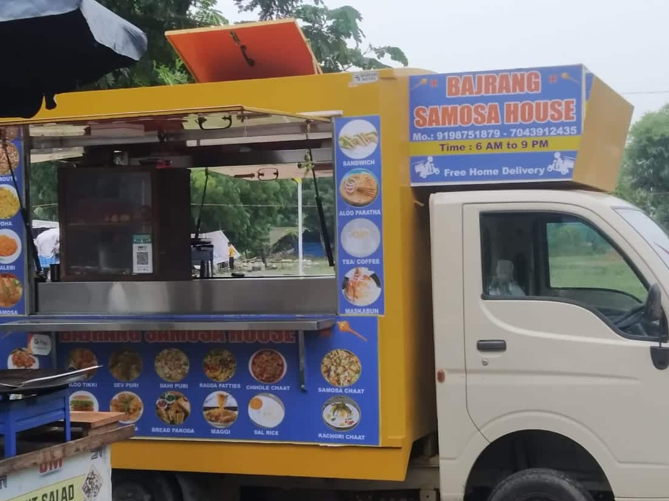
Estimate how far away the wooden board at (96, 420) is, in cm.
405.5
